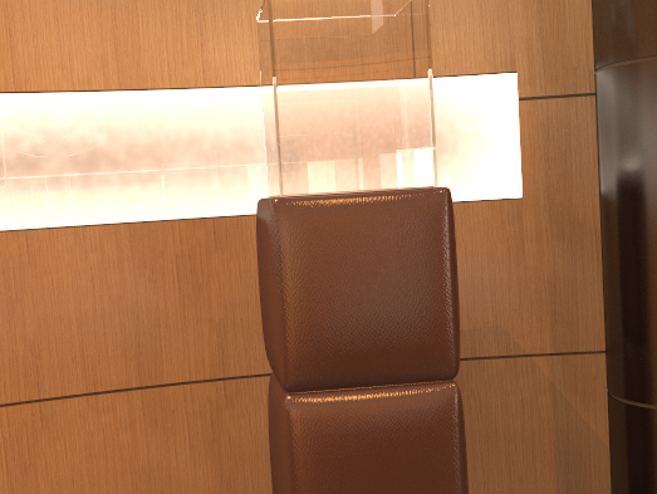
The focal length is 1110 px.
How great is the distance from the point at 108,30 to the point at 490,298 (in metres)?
1.47

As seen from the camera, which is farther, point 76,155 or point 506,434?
point 506,434

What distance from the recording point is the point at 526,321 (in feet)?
12.0

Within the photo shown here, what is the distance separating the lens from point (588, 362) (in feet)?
12.0

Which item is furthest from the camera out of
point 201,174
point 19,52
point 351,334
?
point 201,174

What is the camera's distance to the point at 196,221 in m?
3.49

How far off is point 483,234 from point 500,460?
0.75 metres

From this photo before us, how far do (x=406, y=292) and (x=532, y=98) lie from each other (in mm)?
1137

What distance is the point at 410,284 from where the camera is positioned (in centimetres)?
277

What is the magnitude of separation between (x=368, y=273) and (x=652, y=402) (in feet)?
2.49

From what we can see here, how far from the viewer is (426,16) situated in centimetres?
279

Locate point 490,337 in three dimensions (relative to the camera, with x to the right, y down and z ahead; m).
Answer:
(0.53, 0.30, 3.65)

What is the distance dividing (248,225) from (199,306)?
0.98 feet

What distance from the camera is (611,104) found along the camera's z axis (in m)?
2.79

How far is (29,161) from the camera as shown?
10.8 feet

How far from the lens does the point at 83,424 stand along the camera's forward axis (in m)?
3.38

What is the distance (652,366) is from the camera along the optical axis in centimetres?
272

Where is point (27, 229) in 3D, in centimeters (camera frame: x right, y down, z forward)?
(-90, -5, 330)

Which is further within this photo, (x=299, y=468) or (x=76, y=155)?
(x=76, y=155)

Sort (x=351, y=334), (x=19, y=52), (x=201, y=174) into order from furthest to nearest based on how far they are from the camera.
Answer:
(x=201, y=174) > (x=19, y=52) > (x=351, y=334)

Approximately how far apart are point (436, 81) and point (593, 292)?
0.85 metres

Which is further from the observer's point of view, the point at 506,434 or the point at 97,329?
the point at 506,434

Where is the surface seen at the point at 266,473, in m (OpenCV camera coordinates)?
(-0.20, 0.73, 3.57)
